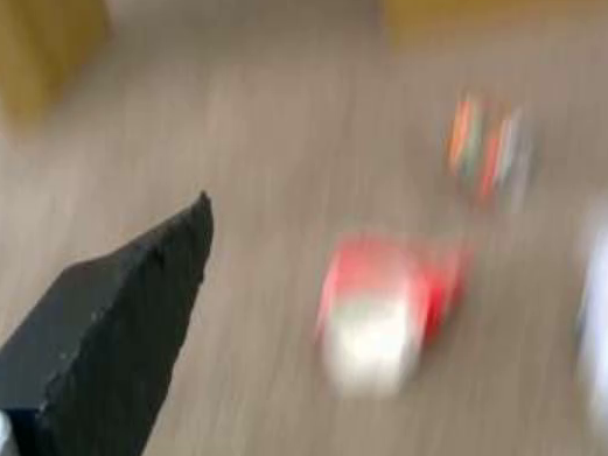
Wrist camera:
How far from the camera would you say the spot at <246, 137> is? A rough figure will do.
Roughly 75 centimeters from the viewpoint.
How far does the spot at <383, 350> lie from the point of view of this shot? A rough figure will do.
About 49 centimeters from the camera.
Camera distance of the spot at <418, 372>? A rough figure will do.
Close to 47 centimeters.
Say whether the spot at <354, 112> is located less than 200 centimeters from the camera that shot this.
yes
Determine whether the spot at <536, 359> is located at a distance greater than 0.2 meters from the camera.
yes
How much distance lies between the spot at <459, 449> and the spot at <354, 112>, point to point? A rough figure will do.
I get 37 centimeters.
